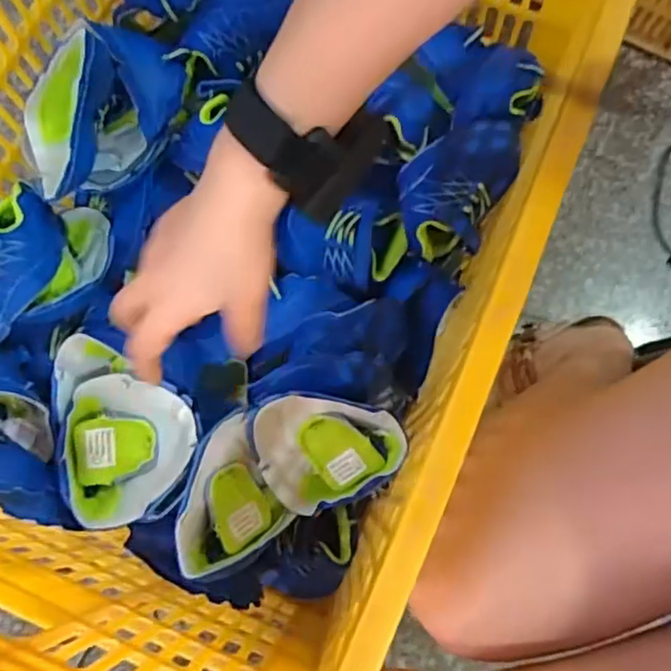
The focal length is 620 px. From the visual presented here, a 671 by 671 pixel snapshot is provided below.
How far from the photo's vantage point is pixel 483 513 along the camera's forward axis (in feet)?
1.134

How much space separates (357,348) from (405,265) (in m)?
0.124

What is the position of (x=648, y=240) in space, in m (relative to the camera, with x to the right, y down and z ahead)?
(0.394, -0.119, 0.761)

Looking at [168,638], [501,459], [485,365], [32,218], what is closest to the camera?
[485,365]

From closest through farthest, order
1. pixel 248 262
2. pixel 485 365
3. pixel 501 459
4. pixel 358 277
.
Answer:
pixel 485 365 < pixel 248 262 < pixel 501 459 < pixel 358 277

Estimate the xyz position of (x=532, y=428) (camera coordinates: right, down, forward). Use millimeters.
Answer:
(128, 60, 394)

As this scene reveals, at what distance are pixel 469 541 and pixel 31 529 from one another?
39.7cm

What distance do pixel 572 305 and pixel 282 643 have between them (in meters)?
0.499

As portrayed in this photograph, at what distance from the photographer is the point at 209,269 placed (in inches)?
13.20

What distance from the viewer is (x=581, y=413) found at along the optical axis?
0.380 meters

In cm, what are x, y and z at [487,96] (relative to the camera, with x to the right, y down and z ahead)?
(13.7, -21.4, 55.2)

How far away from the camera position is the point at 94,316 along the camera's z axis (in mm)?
631

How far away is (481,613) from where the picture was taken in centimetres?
32.4

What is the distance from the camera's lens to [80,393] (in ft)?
1.890

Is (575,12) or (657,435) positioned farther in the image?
(575,12)

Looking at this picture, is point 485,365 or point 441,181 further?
point 441,181

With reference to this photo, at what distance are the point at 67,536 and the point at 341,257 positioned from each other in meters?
0.355

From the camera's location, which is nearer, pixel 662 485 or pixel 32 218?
pixel 662 485

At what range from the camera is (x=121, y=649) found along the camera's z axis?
36.8cm

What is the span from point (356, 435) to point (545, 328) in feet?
0.988

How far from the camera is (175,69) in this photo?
555 mm

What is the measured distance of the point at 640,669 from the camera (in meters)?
0.314

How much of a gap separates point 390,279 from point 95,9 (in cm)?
39.5
